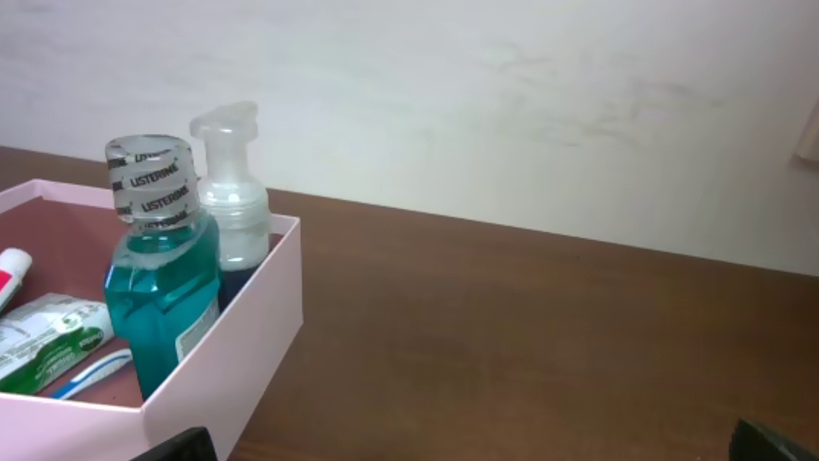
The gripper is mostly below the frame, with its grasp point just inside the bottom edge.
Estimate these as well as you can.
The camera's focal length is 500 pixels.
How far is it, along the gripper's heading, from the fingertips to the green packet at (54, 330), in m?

0.191

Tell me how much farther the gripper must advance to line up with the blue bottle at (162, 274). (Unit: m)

0.116

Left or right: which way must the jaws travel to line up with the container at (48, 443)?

left

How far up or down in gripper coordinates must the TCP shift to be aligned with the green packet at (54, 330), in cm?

9.0 down

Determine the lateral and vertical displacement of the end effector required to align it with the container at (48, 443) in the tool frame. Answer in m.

0.173 to the left, 0.081 down

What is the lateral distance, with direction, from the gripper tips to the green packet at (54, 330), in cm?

25.3 to the left

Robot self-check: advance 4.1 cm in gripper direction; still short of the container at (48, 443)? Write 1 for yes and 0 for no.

1

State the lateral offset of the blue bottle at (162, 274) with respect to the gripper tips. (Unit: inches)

4.9 to the left

